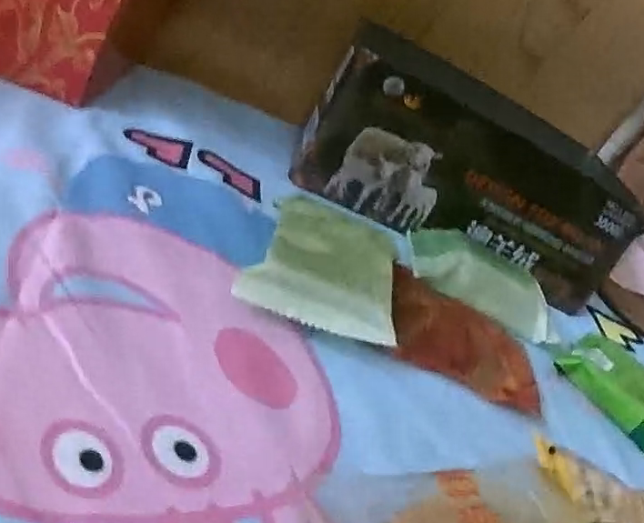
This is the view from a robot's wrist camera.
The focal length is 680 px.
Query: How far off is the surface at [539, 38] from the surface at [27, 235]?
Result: 378 mm.
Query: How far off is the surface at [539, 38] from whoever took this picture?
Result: 463 mm.
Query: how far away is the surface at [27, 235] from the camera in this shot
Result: 235 mm.
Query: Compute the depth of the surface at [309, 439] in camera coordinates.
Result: 218 mm.
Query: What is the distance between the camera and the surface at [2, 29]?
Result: 313 mm.
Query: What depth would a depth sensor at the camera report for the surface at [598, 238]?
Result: 382 mm.
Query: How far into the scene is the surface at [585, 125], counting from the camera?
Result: 512 mm.
